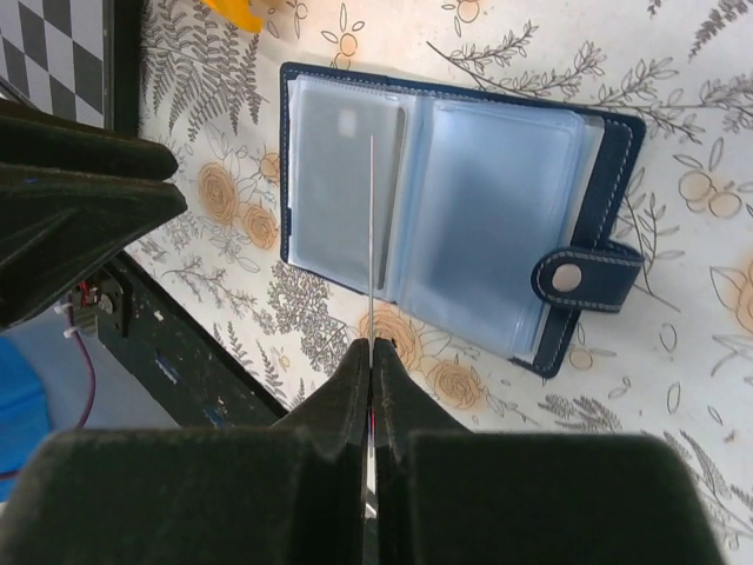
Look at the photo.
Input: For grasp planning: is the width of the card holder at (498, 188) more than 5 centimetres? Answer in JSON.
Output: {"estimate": true}
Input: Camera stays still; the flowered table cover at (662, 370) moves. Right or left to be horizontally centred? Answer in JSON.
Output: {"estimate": "left"}
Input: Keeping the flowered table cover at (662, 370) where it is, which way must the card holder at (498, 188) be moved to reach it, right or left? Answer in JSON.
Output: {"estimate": "right"}
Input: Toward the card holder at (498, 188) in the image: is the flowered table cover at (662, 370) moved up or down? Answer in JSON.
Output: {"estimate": "up"}
